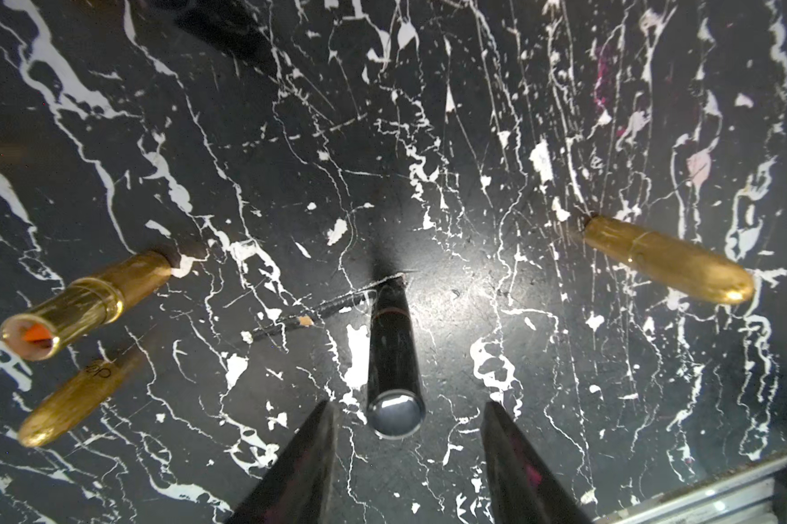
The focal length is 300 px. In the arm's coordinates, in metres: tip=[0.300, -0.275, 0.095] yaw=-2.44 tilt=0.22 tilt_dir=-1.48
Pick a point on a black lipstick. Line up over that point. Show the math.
Black lipstick: pixel (394, 354)
Going straight down, the gripper lands at: (412, 411)
Gap right in the image ≈ -0.004 m
Gap up in the image ≈ 0.008 m
Image right, in the arm's axes = (cos(yaw), sin(yaw)) = (cos(-2.44), sin(-2.44)) = (-0.764, -0.645)
Image up, in the arm's axes = (-sin(yaw), cos(yaw)) = (0.645, -0.764)
Move = gap right × image right + gap up × image up = -0.004 × (-0.764, -0.645) + 0.008 × (0.645, -0.764) = (0.008, -0.004) m
New position = tip + move = (0.300, -0.275) + (0.008, -0.004) = (0.308, -0.279) m
Distance to move = √(0.008² + (-0.004)²) = 0.009 m
Lined up before moving (within 0.02 m)? 0.009 < 0.02, so yes
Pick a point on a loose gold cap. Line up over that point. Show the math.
Loose gold cap: pixel (75, 400)
Going straight down, the gripper lands at: (412, 411)
Gap right in the image ≈ -0.158 m
Gap up in the image ≈ -0.033 m, ignoring height (the point only appears above the landing spot because of the viewpoint)
Image right, in the arm's axes = (cos(yaw), sin(yaw)) = (cos(-2.44), sin(-2.44)) = (-0.764, -0.645)
Image up, in the arm's axes = (-sin(yaw), cos(yaw)) = (0.645, -0.764)
Move = gap right × image right + gap up × image up = -0.158 × (-0.764, -0.645) + (-0.033) × (0.645, -0.764) = (0.099, 0.127) m
New position = tip + move = (0.300, -0.275) + (0.099, 0.127) = (0.399, -0.148) m
Distance to move = √(0.099² + 0.127²) = 0.161 m
Lined up before moving (within 0.02 m)? 0.161 ≥ 0.02, so no
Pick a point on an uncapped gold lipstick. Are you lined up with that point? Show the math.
Uncapped gold lipstick: pixel (75, 307)
Going straight down, the gripper lands at: (412, 411)
Gap right in the image ≈ -0.119 m
Gap up in the image ≈ 0.025 m
Image right, in the arm's axes = (cos(yaw), sin(yaw)) = (cos(-2.44), sin(-2.44)) = (-0.764, -0.645)
Image up, in the arm's axes = (-sin(yaw), cos(yaw)) = (0.645, -0.764)
Move = gap right × image right + gap up × image up = -0.119 × (-0.764, -0.645) + 0.025 × (0.645, -0.764) = (0.107, 0.058) m
New position = tip + move = (0.300, -0.275) + (0.107, 0.058) = (0.407, -0.217) m
Distance to move = √(0.107² + 0.058²) = 0.122 m
Lined up (within 0.02 m)? 0.122 ≥ 0.02, so no
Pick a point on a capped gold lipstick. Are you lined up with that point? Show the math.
Capped gold lipstick: pixel (668, 260)
Going straight down, the gripper lands at: (412, 411)
Gap right in the image ≈ 0.109 m
Gap up in the image ≈ 0.036 m
Image right, in the arm's axes = (cos(yaw), sin(yaw)) = (cos(-2.44), sin(-2.44)) = (-0.764, -0.645)
Image up, in the arm's axes = (-sin(yaw), cos(yaw)) = (0.645, -0.764)
Move = gap right × image right + gap up × image up = 0.109 × (-0.764, -0.645) + 0.036 × (0.645, -0.764) = (-0.060, -0.098) m
New position = tip + move = (0.300, -0.275) + (-0.060, -0.098) = (0.240, -0.373) m
Distance to move = √((-0.060)² + (-0.098)²) = 0.115 m
Lined up (within 0.02 m)? 0.115 ≥ 0.02, so no
